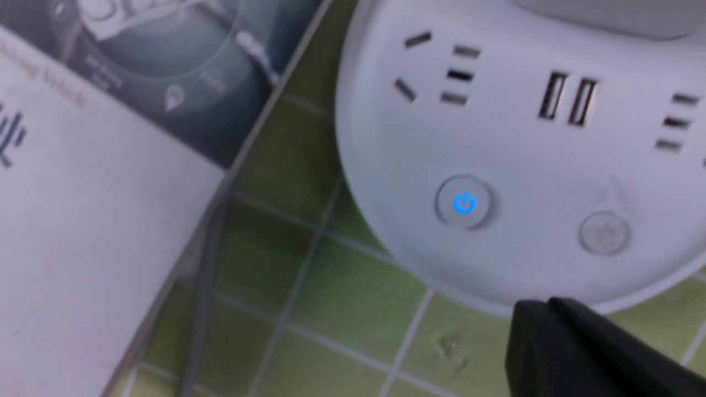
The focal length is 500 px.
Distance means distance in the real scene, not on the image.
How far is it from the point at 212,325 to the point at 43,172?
0.08 metres

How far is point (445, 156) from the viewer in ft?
0.48

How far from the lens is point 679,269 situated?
6.03 inches

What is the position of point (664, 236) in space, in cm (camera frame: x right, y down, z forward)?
(8.9, 0.8, 14.9)

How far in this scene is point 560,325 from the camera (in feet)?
0.31

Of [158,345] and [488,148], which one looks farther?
[158,345]

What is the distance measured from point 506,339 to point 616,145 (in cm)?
8.4

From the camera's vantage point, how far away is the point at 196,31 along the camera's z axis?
0.14 m

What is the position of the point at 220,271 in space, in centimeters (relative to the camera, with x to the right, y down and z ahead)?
(-5.5, 2.4, 19.1)

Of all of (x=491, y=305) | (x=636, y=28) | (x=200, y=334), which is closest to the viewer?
(x=636, y=28)

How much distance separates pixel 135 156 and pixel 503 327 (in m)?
0.14

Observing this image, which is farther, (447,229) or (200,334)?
(200,334)

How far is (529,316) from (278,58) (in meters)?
0.09

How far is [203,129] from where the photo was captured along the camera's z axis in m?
0.14

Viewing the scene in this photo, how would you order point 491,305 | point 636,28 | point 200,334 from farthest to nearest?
point 200,334 → point 491,305 → point 636,28

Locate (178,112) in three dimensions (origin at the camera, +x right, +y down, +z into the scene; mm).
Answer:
(-53, -27, 143)

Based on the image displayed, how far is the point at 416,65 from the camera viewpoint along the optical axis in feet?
0.47

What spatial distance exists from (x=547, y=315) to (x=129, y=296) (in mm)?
118

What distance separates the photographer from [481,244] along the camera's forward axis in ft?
0.50

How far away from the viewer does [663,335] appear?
0.607 feet

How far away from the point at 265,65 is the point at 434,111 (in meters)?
0.05

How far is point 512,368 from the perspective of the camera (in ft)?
0.29

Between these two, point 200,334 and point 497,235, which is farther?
point 200,334
